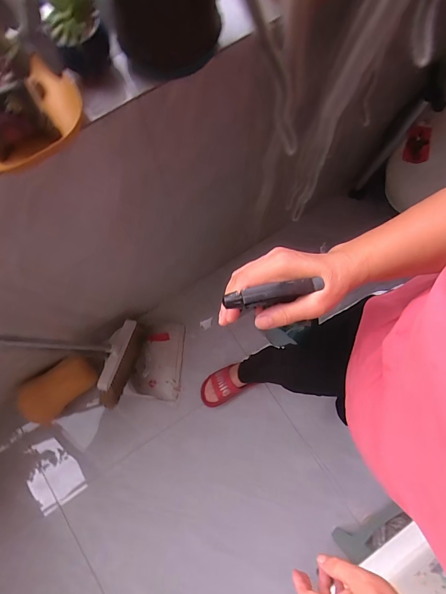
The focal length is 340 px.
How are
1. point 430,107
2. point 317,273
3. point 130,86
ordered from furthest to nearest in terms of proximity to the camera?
point 430,107
point 130,86
point 317,273

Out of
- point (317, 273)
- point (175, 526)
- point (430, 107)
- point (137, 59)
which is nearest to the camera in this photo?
point (317, 273)

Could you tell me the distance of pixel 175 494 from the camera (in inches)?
47.20

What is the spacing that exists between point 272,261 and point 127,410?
106.1cm

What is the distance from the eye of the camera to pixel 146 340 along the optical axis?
1264mm

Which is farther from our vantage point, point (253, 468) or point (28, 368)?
point (253, 468)

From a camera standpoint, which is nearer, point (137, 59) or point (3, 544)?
point (137, 59)

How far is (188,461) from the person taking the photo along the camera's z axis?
122.3 cm

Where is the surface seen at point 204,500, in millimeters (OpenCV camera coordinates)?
(-66, 726, 1203)

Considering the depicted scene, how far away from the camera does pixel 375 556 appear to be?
0.794 meters

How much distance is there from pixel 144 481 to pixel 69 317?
25.03 inches

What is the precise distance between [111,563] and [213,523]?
0.364 metres

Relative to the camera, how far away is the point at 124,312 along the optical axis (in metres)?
1.187

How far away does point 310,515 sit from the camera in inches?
46.68

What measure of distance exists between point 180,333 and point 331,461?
2.354ft

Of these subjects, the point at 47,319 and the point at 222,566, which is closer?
the point at 47,319

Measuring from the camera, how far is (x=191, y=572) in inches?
45.44

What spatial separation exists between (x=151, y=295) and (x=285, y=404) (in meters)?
0.631

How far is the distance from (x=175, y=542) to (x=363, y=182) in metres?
1.517

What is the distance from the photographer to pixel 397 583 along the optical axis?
0.741 m

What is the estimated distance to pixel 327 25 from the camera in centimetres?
48.8

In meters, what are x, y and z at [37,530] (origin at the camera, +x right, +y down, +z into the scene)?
(-0.656, 0.826, 1.195)

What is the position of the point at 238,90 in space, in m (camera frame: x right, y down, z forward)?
(0.022, -0.291, 0.476)
